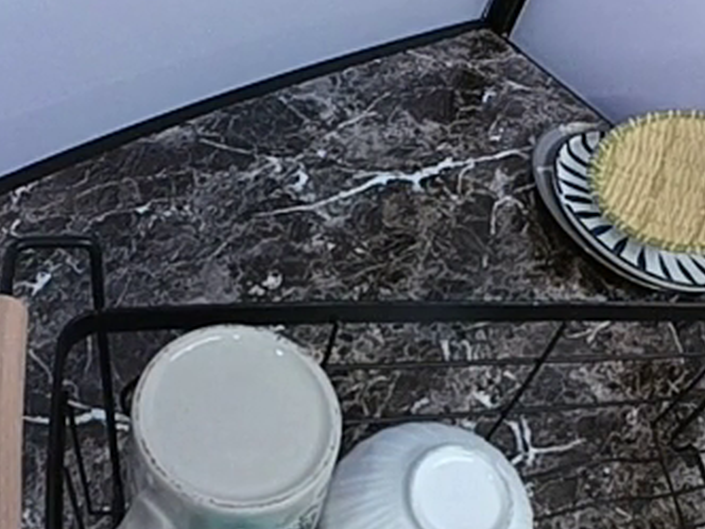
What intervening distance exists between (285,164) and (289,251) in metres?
0.092

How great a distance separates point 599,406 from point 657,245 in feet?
0.495

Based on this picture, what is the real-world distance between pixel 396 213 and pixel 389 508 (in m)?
0.292

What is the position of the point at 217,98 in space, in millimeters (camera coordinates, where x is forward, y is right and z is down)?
(615, -117, -143)

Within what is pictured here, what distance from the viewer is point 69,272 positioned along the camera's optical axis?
46.3 centimetres

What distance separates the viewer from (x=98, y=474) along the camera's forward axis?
0.381m

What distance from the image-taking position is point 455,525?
1.051 feet

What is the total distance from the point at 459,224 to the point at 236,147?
190 mm

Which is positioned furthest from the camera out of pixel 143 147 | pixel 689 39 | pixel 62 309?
pixel 689 39

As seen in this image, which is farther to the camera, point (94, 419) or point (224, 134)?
point (224, 134)

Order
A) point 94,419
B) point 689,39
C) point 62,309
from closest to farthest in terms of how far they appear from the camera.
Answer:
1. point 94,419
2. point 62,309
3. point 689,39

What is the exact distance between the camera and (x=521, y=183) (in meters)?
0.637

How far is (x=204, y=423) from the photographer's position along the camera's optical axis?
24.3 cm

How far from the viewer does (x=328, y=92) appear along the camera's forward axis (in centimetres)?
65.5

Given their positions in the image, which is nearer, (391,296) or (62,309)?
(62,309)

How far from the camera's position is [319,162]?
1.932 ft

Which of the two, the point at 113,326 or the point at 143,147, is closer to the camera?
the point at 113,326

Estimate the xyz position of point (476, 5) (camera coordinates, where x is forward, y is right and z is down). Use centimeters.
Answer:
(83.8, 14.7, -31.4)

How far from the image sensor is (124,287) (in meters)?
0.466

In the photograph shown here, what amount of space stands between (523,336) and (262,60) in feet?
1.117

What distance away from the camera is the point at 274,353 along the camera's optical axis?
0.266 m

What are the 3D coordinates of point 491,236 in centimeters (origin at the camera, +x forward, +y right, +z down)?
(58.4, 11.2, -2.3)

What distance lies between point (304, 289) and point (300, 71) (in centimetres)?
26.9
